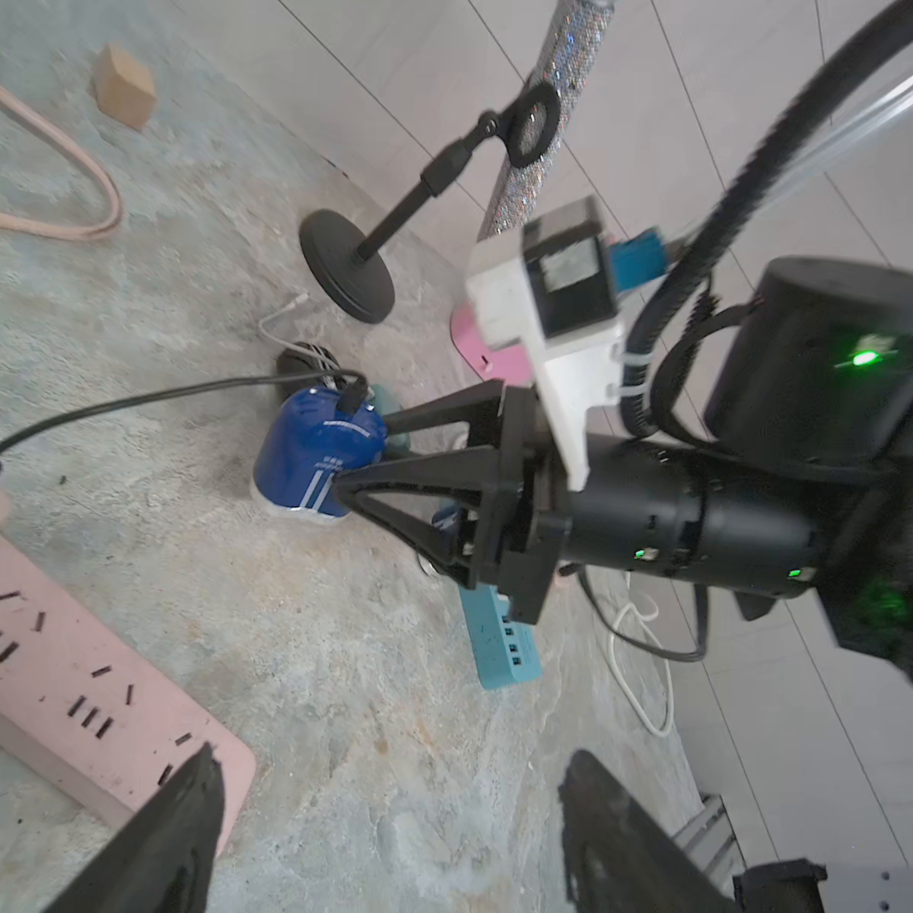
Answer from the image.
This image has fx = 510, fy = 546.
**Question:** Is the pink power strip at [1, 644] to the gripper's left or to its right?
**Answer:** left

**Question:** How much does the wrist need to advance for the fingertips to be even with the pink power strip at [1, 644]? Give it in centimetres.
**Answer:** 8.1

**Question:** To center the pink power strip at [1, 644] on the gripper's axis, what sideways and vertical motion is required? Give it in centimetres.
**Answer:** left by 14.5, down by 4.8

